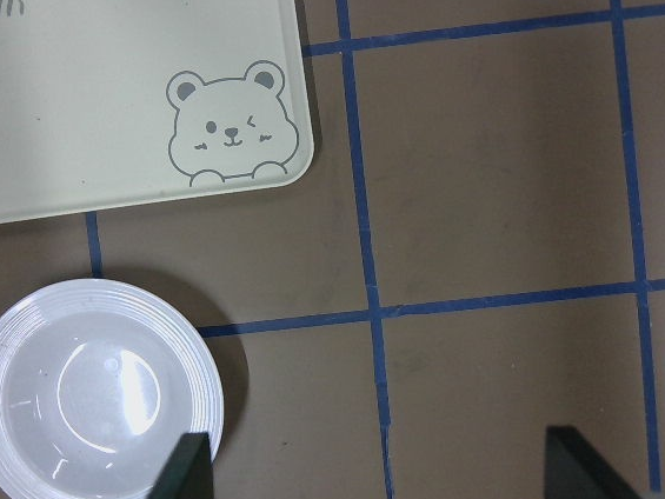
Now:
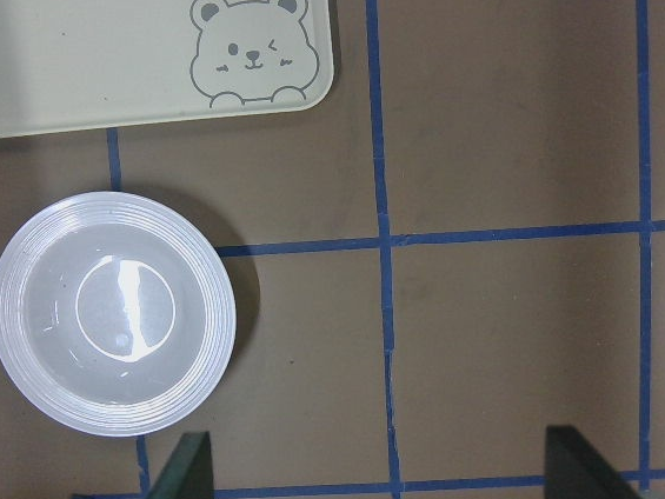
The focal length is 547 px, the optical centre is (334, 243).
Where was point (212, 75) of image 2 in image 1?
[191, 154]
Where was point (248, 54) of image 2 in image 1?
[227, 131]
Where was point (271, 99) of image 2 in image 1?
[251, 175]
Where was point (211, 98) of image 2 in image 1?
[190, 177]
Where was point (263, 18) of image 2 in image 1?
[240, 95]
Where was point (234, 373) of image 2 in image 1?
[225, 458]
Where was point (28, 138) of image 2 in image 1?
[4, 226]
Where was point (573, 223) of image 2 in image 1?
[567, 286]
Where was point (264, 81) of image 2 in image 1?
[244, 158]
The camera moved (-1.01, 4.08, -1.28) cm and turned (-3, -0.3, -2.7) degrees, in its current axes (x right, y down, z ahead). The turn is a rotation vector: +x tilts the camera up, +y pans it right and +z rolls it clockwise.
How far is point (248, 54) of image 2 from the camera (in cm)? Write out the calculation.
Same point in image 1: (227, 131)
Lens distortion: small
Corrected for the turn = (227, 131) rotated by (3, 0.3, 2.7) degrees = (235, 96)
Parallax in y = 96 − 54 = 42 px
Pixels from centre = 96 − 243 = -147 px
Depth = (focal length × move down − pixels from centre × move ahead) ÷ parallax = (547 × 4.08 − (-147) × (-1.28)) ÷ 42 = (2231.76 − 188.16) ÷ 42 = 2043.6 ÷ 42 = 48.7 cm
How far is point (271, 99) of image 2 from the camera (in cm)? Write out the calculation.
Same point in image 1: (251, 175)
Lens distortion: small
Corrected for the turn = (251, 175) rotated by (3, 0.3, 2.7) degrees = (257, 142)
Parallax in y = 142 − 99 = 43 px
Pixels from centre = 142 − 243 = -101 px
Depth = (focal length × move down − pixels from centre × move ahead) ÷ parallax = (547 × 4.08 − (-101) × (-1.28)) ÷ 43 = (2231.76 − 129.28) ÷ 43 = 2102.48 ÷ 43 = 48.9 cm
